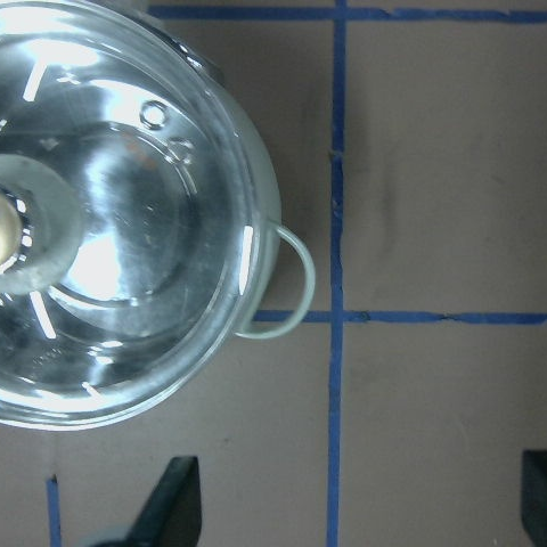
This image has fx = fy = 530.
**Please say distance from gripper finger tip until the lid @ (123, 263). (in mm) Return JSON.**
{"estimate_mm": 289}

